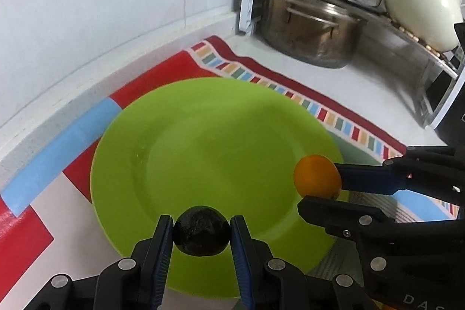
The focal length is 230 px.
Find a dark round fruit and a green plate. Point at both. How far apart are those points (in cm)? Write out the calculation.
Dark round fruit: pixel (201, 230), depth ≈ 10.5 cm
Green plate: pixel (204, 134), depth ≈ 21.8 cm
Offset in the image plane ≈ 6.0 cm
Depth offset = 21.8 - 10.5 = 11.3 cm
Total distance = √(offset in the image plane² + depth offset²) = √(6.0² + 11.3²) = 12.8 cm
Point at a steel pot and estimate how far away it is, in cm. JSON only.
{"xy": [309, 26], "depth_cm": 27.6}
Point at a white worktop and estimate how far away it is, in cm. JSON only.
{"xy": [371, 96], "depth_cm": 29.0}
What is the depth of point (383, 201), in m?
0.179
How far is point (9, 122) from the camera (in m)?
0.158
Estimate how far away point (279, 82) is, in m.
0.289
